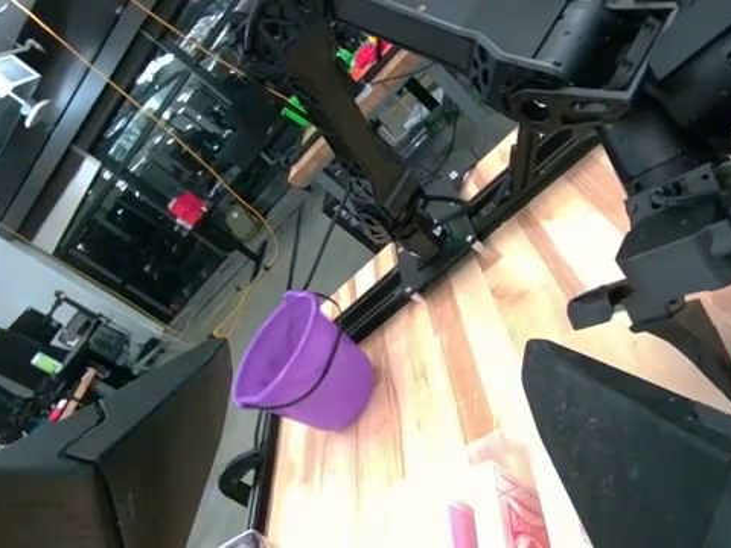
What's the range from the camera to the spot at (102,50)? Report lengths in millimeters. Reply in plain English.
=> Relative to the camera, the spot at (102,50) sits at a depth of 4388 mm.
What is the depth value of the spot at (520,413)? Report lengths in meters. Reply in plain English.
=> The camera sees the spot at (520,413) at a depth of 0.464 m.
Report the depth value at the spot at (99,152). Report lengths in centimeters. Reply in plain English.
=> The spot at (99,152) is at a depth of 474.1 cm.
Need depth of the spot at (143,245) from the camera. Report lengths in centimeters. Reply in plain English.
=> Measured from the camera, the spot at (143,245) is 514.0 cm away.
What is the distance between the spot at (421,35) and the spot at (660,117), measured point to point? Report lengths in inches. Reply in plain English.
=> distance from the spot at (421,35) to the spot at (660,117) is roughly 6.2 in
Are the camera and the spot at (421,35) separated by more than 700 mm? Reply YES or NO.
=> NO
